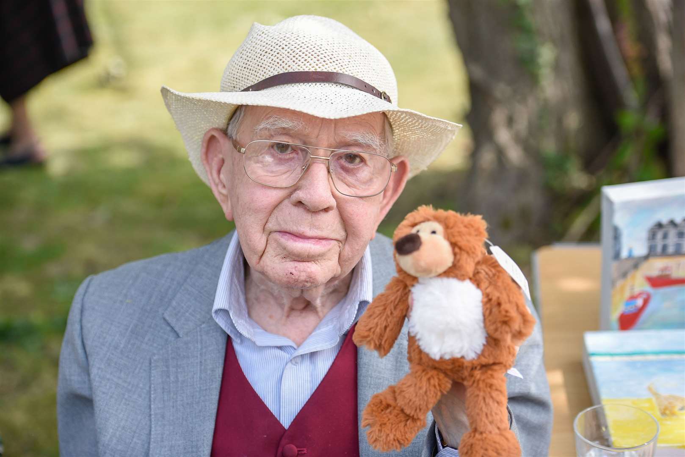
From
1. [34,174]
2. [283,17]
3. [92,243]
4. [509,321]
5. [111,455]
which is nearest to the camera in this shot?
[509,321]

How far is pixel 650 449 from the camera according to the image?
1.54 m

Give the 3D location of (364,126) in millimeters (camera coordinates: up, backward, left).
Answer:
(279, -1790, -59)

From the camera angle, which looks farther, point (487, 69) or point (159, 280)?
point (487, 69)

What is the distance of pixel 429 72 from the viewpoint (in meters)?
8.13

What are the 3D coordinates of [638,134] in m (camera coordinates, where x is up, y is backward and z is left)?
(0.59, -4.11, -1.85)

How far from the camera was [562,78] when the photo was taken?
4.34 meters

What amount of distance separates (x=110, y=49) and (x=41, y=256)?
4.74m

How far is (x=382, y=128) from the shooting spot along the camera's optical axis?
1.87m

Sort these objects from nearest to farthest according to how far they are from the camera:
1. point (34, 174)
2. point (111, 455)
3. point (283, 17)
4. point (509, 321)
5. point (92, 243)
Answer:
point (509, 321)
point (111, 455)
point (92, 243)
point (34, 174)
point (283, 17)

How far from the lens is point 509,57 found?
13.8 ft

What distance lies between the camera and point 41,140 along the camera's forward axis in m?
7.01

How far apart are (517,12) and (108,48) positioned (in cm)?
665

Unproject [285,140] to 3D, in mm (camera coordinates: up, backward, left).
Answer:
(238, -1773, 154)

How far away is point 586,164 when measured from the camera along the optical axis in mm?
4699

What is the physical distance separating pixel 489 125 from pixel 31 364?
329 centimetres

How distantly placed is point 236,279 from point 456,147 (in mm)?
4877

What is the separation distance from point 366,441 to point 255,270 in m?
0.57

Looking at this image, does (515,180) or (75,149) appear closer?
(515,180)

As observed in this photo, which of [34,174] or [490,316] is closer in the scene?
[490,316]

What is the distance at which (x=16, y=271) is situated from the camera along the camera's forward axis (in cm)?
494

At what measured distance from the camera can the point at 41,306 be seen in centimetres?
455

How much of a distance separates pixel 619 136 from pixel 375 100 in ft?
11.2
